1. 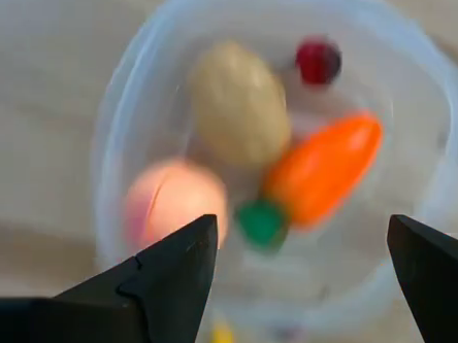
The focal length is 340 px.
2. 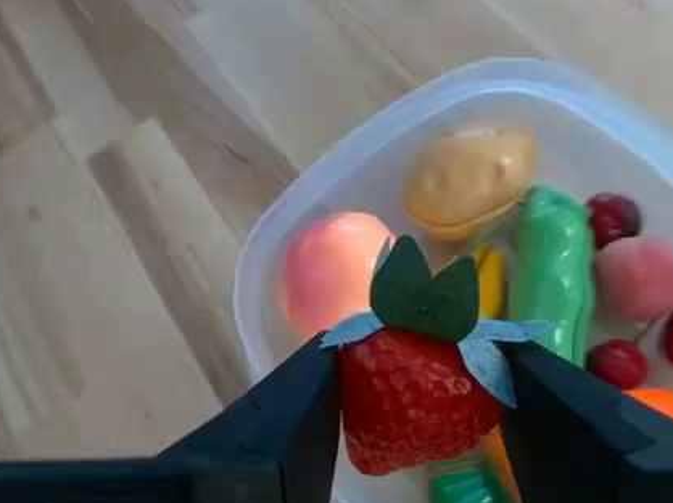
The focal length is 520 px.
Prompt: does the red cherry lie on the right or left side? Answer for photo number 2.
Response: right

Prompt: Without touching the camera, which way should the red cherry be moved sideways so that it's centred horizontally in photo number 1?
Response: left

